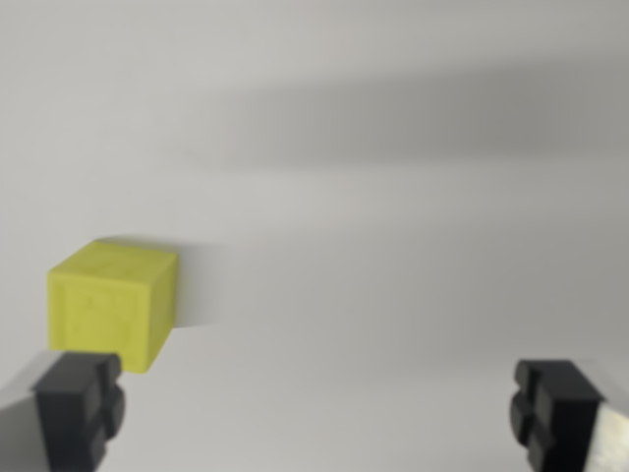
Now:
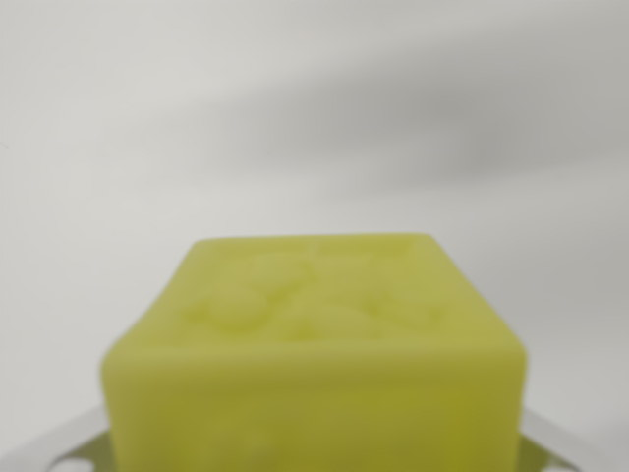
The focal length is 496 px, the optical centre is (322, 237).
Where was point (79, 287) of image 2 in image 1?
out of view
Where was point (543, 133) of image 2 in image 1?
[336, 276]
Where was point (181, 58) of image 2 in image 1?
[1, 155]
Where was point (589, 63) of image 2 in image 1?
[380, 223]
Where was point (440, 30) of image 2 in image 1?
[247, 172]
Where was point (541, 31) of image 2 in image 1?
[338, 189]
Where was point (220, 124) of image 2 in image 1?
[34, 220]
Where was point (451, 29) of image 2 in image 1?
[257, 173]
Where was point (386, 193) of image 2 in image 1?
[190, 305]
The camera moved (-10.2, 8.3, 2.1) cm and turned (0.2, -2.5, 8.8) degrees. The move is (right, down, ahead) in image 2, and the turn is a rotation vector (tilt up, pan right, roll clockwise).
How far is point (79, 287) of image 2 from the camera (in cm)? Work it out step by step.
Same point in image 1: out of view, so can't triangulate
Estimated depth ≈ 32.4 cm
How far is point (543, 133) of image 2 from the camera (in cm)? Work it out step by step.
Same point in image 1: (336, 276)
Lens distortion: small
With the camera's turn undone = (336, 276) rotated by (-0.2, 2.5, -8.8) degrees = (364, 274)
Disparity in x = 364 - 543 = -179 px
Pixels from centre = 364 - 322 = 42 px
Depth = (focal length × move right - pixels from centre × move ahead) / disparity = (496 × (-10.2) - 42 × 2.1) / (-179) = (-5059.2 - 88.2) / (-179) = -5147.4 / (-179) = 28.8 cm
